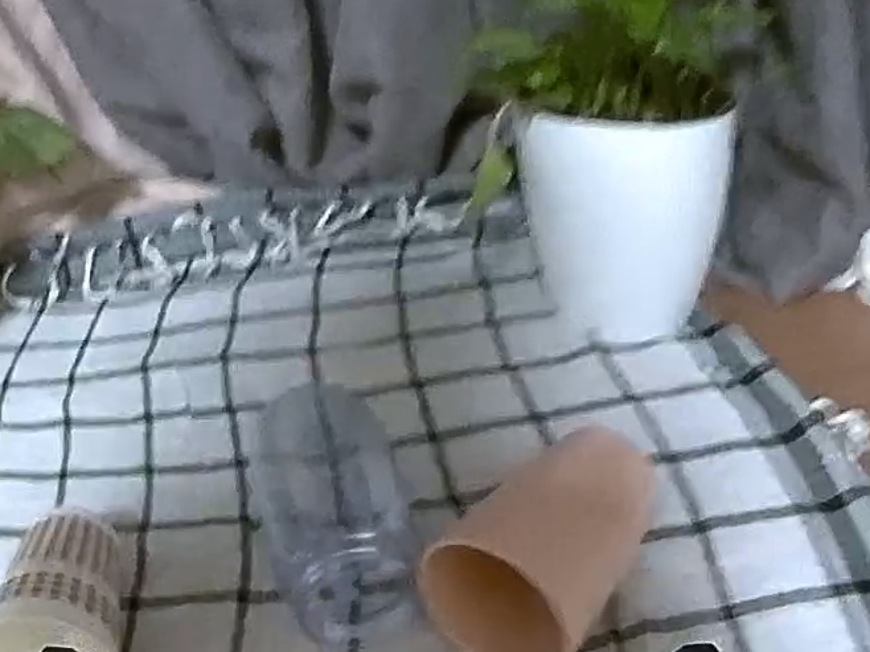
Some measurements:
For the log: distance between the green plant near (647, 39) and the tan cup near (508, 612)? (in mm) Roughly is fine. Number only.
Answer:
305
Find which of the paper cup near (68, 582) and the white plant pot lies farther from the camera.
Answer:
white plant pot
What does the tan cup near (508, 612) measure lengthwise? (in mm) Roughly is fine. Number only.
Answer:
123
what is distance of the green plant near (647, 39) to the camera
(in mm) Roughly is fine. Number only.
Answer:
382
